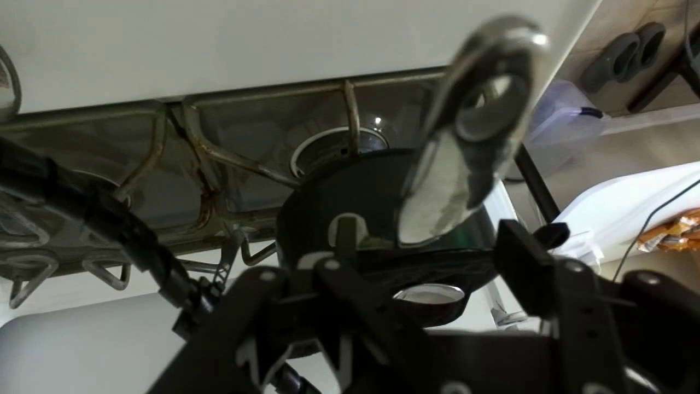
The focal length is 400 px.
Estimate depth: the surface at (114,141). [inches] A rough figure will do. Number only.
11

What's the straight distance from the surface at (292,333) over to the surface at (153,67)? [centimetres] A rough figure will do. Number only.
18

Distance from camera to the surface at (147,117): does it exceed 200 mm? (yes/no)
yes

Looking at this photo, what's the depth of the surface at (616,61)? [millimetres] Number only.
1686

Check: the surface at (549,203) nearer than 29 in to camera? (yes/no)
no

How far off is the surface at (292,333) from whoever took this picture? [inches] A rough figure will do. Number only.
5

